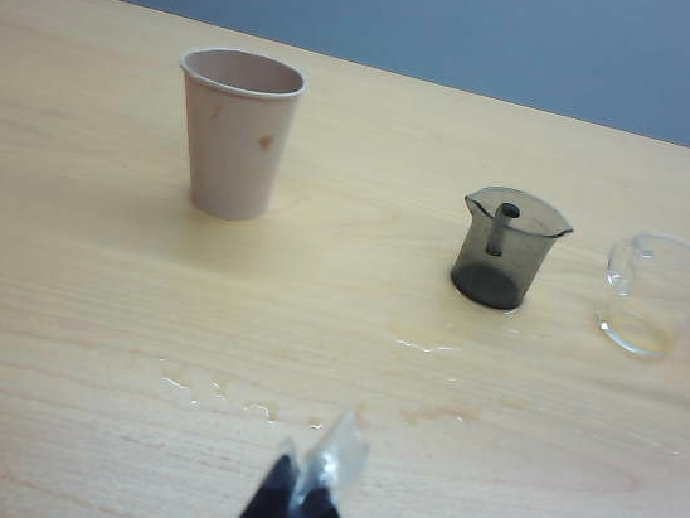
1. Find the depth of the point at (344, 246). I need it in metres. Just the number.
0.387
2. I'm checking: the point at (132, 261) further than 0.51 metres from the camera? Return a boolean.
false
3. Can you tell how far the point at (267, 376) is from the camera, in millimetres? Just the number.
281
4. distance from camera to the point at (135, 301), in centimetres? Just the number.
30.1
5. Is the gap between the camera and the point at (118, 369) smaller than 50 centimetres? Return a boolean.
true
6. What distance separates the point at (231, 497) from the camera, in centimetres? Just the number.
22.8
